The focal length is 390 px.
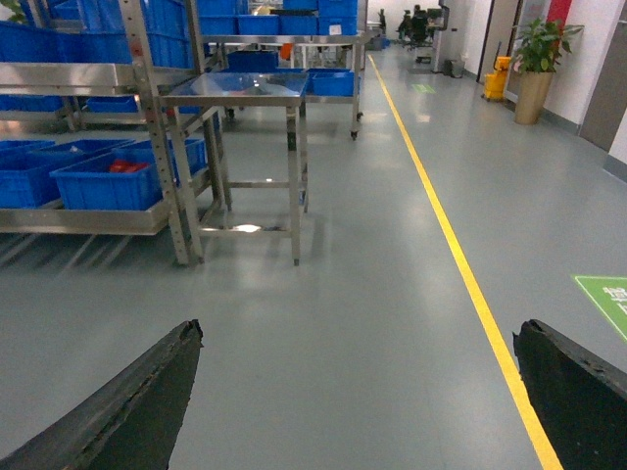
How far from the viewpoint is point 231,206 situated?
239.4cm

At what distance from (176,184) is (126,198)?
0.698 feet

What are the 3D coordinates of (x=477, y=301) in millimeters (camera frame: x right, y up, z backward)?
(669, -242, -1664)

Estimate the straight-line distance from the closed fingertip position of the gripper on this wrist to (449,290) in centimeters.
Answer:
172.6

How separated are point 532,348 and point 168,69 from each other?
193.5 centimetres

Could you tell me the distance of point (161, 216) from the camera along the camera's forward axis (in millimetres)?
1665

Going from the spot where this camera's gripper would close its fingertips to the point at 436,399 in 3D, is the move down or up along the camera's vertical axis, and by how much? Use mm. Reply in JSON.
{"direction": "down", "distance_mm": 471}

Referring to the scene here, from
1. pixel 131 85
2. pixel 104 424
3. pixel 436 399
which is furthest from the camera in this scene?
pixel 131 85

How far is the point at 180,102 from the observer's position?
4.870ft

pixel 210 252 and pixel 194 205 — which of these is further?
pixel 210 252

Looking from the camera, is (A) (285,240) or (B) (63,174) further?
(A) (285,240)

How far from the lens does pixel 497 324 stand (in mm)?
1539

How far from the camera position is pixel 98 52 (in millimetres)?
1714

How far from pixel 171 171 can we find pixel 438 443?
1.389m

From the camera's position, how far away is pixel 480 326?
60.28 inches

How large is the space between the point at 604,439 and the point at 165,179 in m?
1.724

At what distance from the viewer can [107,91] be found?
1.319 m

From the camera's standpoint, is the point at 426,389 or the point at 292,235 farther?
the point at 292,235

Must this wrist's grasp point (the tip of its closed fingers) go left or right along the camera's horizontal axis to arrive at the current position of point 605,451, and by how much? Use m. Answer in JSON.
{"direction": "right", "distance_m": 0.045}

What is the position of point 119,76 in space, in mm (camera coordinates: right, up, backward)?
(-674, 563, -1314)

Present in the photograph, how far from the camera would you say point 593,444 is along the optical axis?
77 millimetres

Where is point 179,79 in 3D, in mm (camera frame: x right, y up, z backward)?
(-620, 730, -1735)

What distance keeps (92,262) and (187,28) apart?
48.90 inches

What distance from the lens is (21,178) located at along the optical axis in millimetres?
1591

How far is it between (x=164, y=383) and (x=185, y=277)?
1.830 m

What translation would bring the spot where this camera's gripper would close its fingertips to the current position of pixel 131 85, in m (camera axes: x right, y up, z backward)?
(-0.694, 0.602, -1.325)

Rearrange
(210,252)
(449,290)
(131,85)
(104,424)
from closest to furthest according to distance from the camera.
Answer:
(104,424) < (131,85) < (449,290) < (210,252)
